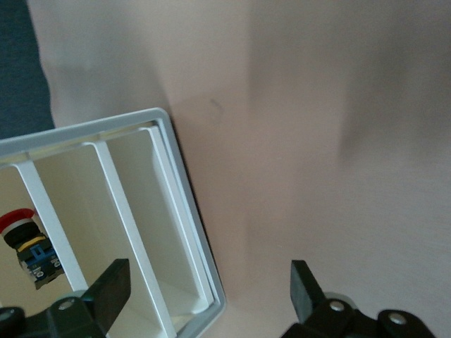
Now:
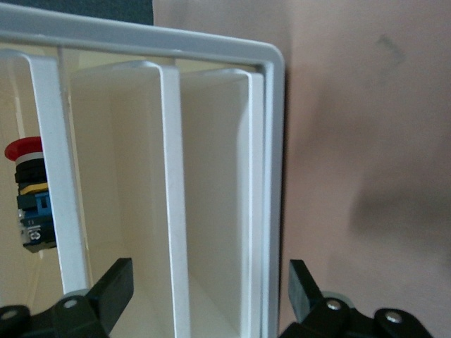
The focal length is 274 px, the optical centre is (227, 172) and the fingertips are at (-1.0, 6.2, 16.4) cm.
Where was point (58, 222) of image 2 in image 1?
[60, 255]
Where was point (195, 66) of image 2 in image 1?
[112, 134]
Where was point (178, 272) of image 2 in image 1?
[147, 272]
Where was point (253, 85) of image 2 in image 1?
[153, 134]
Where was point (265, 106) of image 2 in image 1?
[164, 144]
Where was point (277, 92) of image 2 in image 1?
[169, 133]
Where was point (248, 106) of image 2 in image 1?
[154, 147]
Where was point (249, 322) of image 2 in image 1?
[201, 286]
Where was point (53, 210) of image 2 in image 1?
[56, 249]
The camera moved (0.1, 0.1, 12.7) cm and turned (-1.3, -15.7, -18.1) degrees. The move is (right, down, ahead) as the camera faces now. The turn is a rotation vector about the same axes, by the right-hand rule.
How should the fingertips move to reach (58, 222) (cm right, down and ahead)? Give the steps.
In image 1: (60, 255)
Lens distortion: small
Corrected for the turn = (60, 255) rotated by (1.3, 15.7, 18.1) degrees = (136, 201)
Disparity in x = 136 − 58 = 78 px
Pixels from centre = 136 − 227 = -91 px
Depth = (focal length × move right − pixels from centre × move ahead) ÷ disparity = (274 × 0.1 − (-91) × 12.7) ÷ 78 = (27.4 − (-1155.7)) ÷ 78 = 1183.1 ÷ 78 = 15.2 cm
Right of the camera ≈ -9.5 cm
Down from the camera ≈ 2.8 cm
From the fingertips = (right, down, depth) − fingertips = (-9.5, 2.8, 15.2) − (-1.0, 6.2, 16.4) = (-8.5, -3.4, -1.2) cm
Is that point where the fingertips would close? no
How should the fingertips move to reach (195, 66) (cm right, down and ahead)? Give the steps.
In image 1: (112, 134)
Lens distortion: small
Corrected for the turn = (112, 134) rotated by (1.3, 15.7, 18.1) degrees = (209, 110)
Disparity in y = 110 − 66 = 44 px
Pixels from centre = 110 − 172 = -62 px
Depth = (focal length × move down − pixels from centre × move ahead) ÷ disparity = (274 × 0.1 − (-62) × 12.7) ÷ 44 = (27.4 − (-787.4)) ÷ 44 = 814.8 ÷ 44 = 18.5 cm
Right of the camera = (x − centre x) × depth ÷ focal length = (195 − 227) × 18.5 ÷ 274 = -2.2 cm
Down from the camera = (y − centre y) × depth ÷ focal length = (66 − 172) × 18.5 ÷ 274 = -7.2 cm
From the fingertips = (right, down, depth) − fingertips = (-2.2, -7.2, 18.5) − (-1.0, 6.2, 16.4) = (-1.2, -13.4, 2.1) cm
Is that point where the fingertips would close? no
